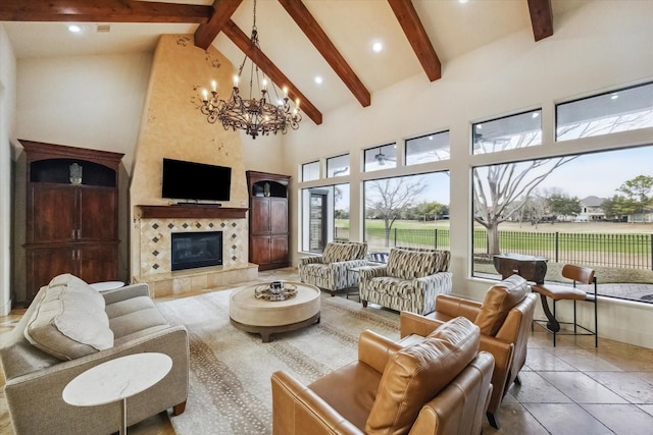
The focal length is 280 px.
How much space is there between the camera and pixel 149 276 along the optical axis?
5391 mm

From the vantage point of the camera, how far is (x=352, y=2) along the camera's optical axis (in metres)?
4.55

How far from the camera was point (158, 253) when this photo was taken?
5586mm

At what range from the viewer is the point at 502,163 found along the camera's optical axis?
438cm

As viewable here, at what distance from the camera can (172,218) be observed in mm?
5746

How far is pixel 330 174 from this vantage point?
7285mm

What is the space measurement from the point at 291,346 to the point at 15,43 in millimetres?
6242

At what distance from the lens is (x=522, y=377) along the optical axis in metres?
2.60

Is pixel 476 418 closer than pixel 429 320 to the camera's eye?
Yes

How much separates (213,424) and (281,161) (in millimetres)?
7254

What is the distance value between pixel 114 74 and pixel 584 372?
8576 mm

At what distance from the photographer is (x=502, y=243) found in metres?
4.55

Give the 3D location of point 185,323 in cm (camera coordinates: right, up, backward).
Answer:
(-196, -147, -388)

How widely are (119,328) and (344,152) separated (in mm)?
5476

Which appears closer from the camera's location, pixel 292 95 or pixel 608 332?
pixel 608 332

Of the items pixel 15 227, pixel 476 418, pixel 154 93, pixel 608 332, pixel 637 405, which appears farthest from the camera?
pixel 154 93

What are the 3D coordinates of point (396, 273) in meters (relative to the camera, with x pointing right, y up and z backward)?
(1.17, -0.94, -4.70)

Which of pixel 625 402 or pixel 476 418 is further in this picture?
pixel 625 402

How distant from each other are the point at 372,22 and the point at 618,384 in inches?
221

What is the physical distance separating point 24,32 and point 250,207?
15.4ft

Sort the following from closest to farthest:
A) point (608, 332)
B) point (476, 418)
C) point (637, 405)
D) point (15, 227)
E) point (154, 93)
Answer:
1. point (476, 418)
2. point (637, 405)
3. point (608, 332)
4. point (15, 227)
5. point (154, 93)

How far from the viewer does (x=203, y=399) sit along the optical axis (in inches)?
89.3

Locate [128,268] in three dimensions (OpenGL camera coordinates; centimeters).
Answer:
(-411, -106, -579)
